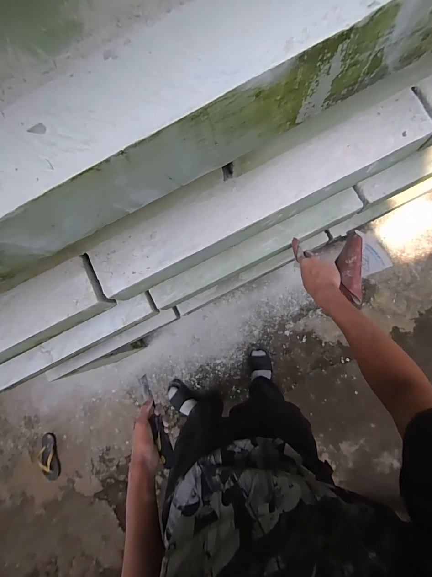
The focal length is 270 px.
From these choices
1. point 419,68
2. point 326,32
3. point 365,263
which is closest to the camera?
point 326,32

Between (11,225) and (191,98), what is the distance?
0.497 ft

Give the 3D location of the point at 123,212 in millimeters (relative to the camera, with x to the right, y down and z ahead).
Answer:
(-84, -68, 248)

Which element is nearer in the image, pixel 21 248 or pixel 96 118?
pixel 96 118

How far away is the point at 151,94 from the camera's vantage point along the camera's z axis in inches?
7.13

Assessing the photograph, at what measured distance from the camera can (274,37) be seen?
17.6 cm

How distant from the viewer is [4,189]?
187 millimetres

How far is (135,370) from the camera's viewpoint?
1.540m

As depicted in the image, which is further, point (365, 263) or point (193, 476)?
point (365, 263)

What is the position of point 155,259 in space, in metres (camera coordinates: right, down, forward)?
(-0.103, -0.048, 0.464)

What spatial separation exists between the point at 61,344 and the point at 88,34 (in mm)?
734

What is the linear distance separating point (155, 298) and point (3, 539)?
1.752 m

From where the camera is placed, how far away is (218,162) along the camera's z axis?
24.3 cm

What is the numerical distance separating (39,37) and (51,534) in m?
2.045

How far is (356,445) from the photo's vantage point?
1.348 m

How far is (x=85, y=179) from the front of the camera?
7.45 inches

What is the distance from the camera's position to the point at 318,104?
234mm

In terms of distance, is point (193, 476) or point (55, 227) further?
point (193, 476)

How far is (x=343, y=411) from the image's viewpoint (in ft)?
4.597

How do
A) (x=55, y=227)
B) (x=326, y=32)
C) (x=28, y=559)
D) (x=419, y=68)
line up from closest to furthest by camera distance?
(x=326, y=32)
(x=55, y=227)
(x=419, y=68)
(x=28, y=559)

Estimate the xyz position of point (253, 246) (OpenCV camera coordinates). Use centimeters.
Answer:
(9.9, -11.0, 72.0)

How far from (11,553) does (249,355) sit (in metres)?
1.605

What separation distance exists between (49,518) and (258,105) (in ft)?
6.732
